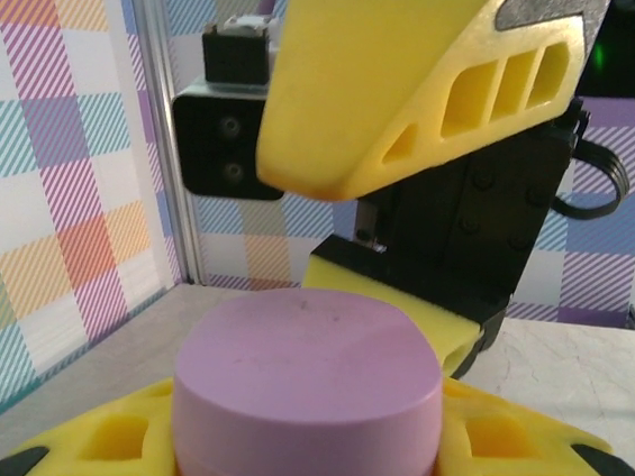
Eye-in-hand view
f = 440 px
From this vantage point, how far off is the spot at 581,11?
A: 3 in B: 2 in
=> A: 3 in
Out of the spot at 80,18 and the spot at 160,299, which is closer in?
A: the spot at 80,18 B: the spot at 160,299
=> A: the spot at 80,18
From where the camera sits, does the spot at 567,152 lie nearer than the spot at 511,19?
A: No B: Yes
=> A: No
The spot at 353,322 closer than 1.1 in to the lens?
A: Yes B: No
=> B: No
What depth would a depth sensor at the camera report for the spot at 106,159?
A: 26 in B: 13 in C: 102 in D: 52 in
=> A: 26 in
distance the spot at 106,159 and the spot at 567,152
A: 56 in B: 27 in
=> B: 27 in
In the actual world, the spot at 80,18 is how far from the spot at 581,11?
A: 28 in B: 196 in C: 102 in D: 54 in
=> A: 28 in
